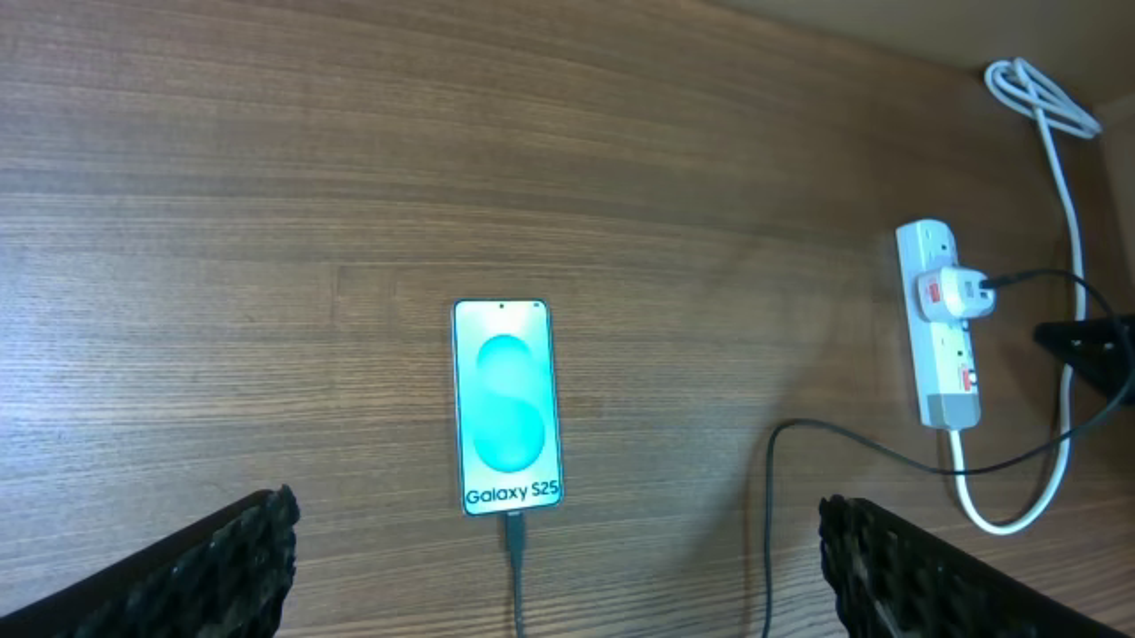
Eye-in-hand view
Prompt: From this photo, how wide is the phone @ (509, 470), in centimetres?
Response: 7.0 centimetres

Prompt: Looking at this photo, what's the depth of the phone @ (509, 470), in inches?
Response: 15.3 inches

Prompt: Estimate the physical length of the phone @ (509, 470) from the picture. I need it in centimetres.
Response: 14.3 centimetres

